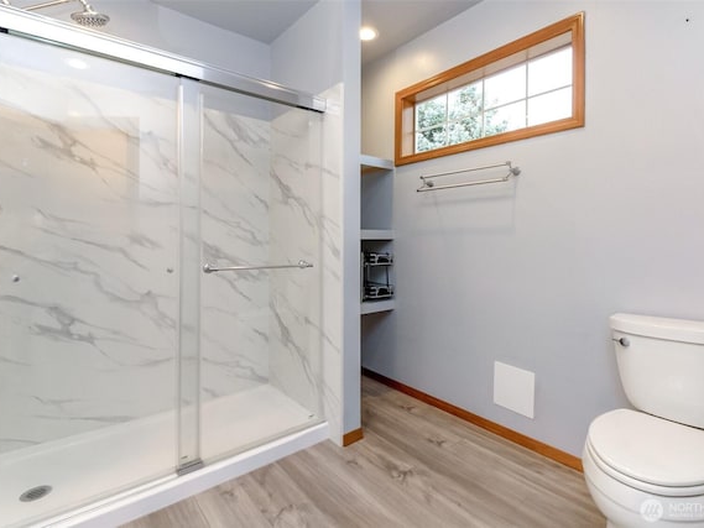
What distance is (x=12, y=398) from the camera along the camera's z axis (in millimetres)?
1893

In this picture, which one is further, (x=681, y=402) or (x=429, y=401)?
(x=429, y=401)

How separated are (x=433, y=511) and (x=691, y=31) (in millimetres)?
2123

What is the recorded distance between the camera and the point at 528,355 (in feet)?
6.56

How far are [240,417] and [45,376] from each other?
100cm

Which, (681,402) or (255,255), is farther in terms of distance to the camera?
(255,255)

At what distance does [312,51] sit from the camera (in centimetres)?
227

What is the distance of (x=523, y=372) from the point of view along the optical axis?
2.01 m

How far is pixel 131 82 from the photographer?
2.02 metres

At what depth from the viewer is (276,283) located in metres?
2.35

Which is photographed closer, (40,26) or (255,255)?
(40,26)

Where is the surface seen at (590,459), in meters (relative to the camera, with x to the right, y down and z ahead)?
(0.77, 0.63, 1.24)

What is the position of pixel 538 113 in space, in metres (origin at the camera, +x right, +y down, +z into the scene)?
(0.98, -0.79, 2.00)

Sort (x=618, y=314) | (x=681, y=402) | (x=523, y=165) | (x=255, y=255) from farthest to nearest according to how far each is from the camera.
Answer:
(x=255, y=255) → (x=523, y=165) → (x=618, y=314) → (x=681, y=402)

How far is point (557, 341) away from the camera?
1883 mm

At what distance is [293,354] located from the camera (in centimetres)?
240

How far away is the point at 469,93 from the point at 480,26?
0.35 m

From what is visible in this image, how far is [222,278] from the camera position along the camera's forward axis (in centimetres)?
219

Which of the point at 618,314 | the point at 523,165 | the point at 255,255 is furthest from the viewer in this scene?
the point at 255,255

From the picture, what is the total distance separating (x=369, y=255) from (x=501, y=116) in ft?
3.95

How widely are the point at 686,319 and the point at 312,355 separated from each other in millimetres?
1749

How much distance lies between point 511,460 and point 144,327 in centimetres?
212

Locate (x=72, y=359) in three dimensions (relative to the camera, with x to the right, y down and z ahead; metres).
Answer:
(-1.49, 0.51, 2.07)
